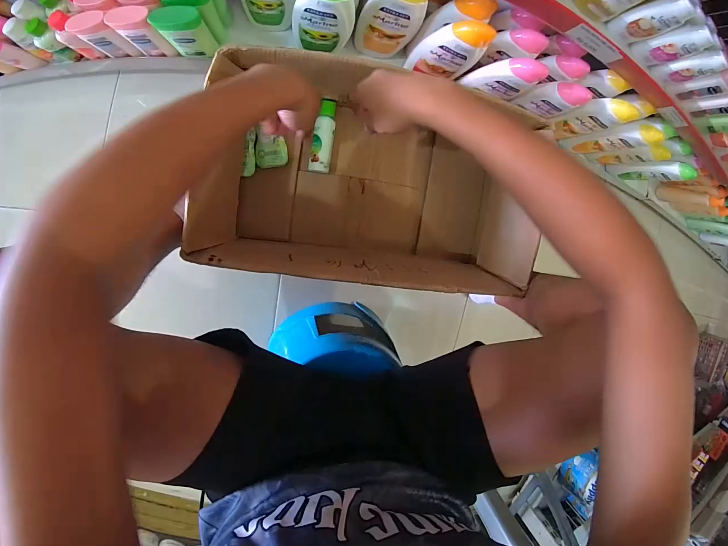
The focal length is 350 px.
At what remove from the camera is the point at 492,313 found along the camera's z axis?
73.4 cm

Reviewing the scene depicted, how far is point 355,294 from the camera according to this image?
2.276 feet

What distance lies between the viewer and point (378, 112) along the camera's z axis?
1.061 feet

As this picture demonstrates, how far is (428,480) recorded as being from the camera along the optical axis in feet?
1.047

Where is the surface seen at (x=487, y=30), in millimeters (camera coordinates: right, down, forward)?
(156, -282, 313)

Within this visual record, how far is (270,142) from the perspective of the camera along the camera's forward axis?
54.7cm

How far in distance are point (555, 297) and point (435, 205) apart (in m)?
0.307

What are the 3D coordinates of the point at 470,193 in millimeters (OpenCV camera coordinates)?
(220, -159, 667)

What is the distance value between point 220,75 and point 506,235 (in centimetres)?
50.3

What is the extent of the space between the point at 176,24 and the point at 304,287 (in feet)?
1.682

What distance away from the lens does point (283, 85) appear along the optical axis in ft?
0.863

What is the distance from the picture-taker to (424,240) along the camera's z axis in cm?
67.3

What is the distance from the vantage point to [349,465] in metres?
0.310

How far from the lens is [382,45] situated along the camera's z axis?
42.2 cm

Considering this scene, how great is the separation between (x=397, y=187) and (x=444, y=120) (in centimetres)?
37.4

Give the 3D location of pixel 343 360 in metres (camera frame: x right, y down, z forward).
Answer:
(-0.029, 0.129, 0.496)
